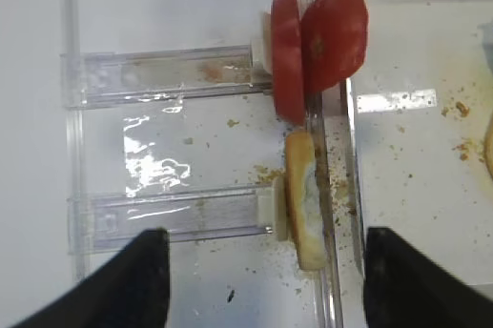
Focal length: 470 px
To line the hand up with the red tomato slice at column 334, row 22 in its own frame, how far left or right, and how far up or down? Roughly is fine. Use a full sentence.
The gripper should go 4 cm to the right and 4 cm up.
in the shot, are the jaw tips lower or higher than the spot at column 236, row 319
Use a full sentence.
In the shot, the jaw tips appear higher than the spot at column 236, row 319.
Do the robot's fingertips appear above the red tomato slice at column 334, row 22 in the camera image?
No.
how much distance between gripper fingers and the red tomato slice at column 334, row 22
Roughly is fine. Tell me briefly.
19 cm away.
